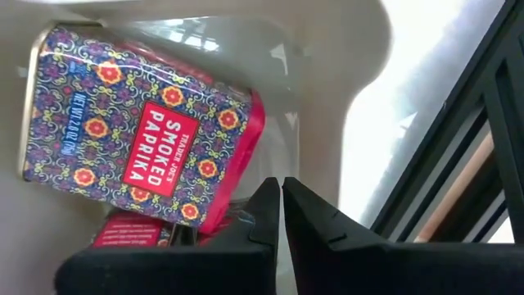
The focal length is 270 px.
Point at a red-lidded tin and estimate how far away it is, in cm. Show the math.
Pixel: (141, 132)
Endpoints: (113, 204), (158, 52)
Apparent size = √((158 − 113)² + (204 − 52)²) = 159 px
True size ≈ 7.0 cm
Distance = focal length × true size / apparent size = 270 × 7.0 / 159 = 11.9 cm
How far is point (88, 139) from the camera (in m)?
0.11
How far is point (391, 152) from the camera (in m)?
0.17
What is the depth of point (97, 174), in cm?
11.3
